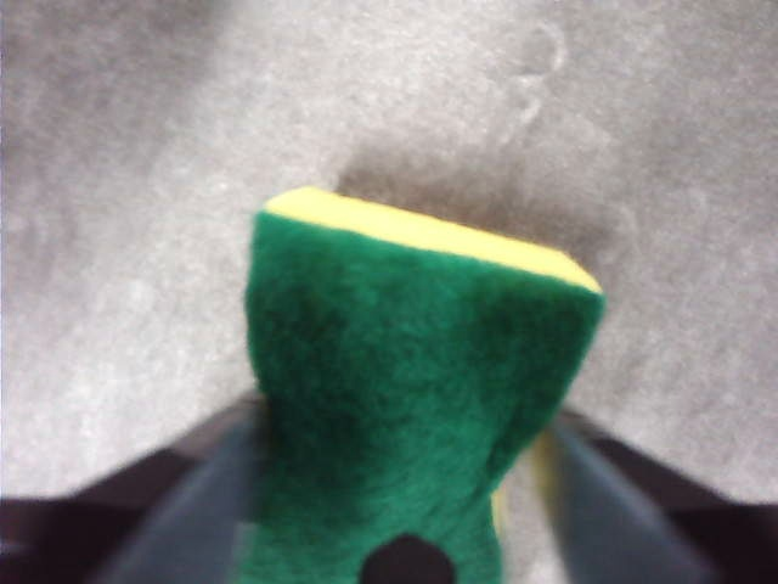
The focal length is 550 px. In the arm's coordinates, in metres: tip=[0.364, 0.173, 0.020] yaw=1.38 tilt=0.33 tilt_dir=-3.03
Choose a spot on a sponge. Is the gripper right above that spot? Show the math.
Sponge: at (419, 341)
Spot straight below the gripper: (398, 396)
Gap right in the image ≈ 0.007 m
Gap up in the image ≈ 0.019 m
Image right, in the arm's axes = (cos(yaw), sin(yaw)) = (cos(1.38), sin(1.38)) = (0.190, 0.982)
Image up, in the arm's axes = (-sin(yaw), cos(yaw)) = (-0.982, 0.190)
Move = gap right · image right + gap up · image up = 0.007 · (0.190, 0.982) + 0.019 · (-0.982, 0.190) = (-0.017, 0.010) m
New position = tip + move = (0.364, 0.173) + (-0.017, 0.010) = (0.347, 0.183) m
Length of the move = √((-0.017)² + 0.010²) = 0.01972 m
Lined up (within 0.02 m)? 0.01972 < 0.02, so yes
